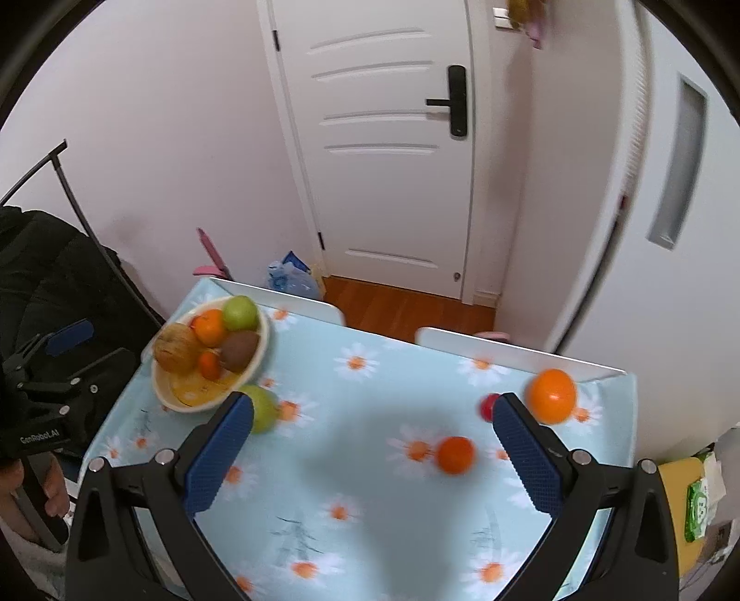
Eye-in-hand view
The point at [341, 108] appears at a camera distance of 90.0 cm.
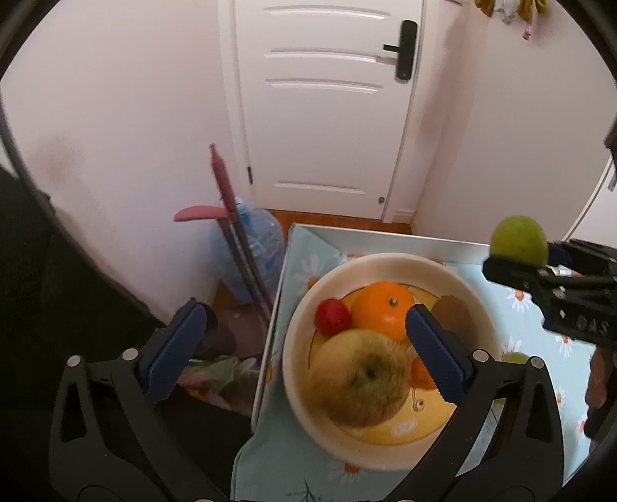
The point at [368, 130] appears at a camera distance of 97.0 cm.
